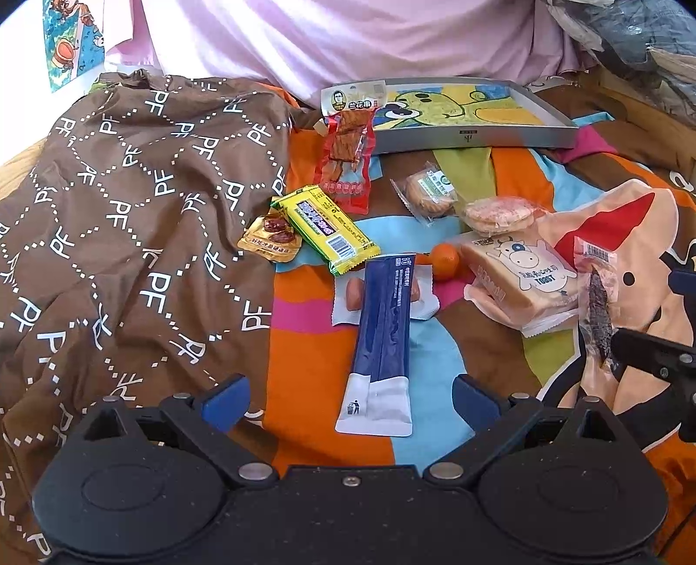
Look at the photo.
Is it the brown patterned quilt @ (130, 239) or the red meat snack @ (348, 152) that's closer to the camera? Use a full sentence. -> Comparing the brown patterned quilt @ (130, 239) with the red meat snack @ (348, 152), the nearer to the camera is the brown patterned quilt.
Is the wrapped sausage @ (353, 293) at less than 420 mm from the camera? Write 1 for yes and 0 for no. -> 1
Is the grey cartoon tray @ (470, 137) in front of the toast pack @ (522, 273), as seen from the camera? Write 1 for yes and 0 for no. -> 0
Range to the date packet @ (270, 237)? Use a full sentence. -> The distance from the camera to the date packet @ (270, 237) is 31.7 cm.
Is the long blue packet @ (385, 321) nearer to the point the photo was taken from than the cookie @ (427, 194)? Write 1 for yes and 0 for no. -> 1
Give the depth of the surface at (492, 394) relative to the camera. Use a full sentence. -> The camera is separated from the surface at (492, 394) by 10.4 cm.
